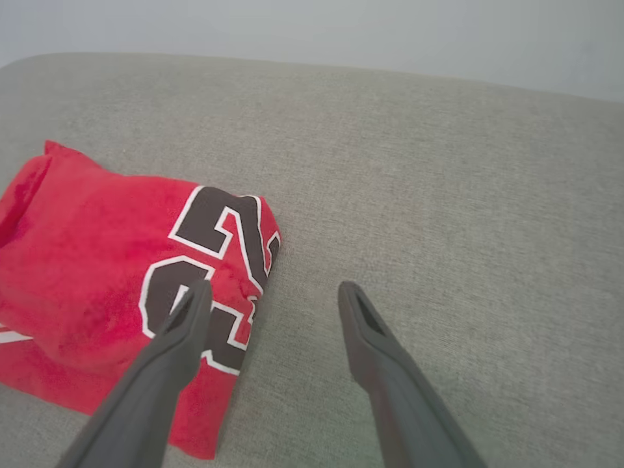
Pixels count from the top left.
viewer distance to pixel (158, 174) = 26 centimeters.
pixel (245, 103) vs pixel (331, 395) closest = Pixel (331, 395).
distance camera to pixel (412, 124) = 28 centimeters.
true distance pixel (158, 174) to pixel (412, 124) = 22 centimeters.
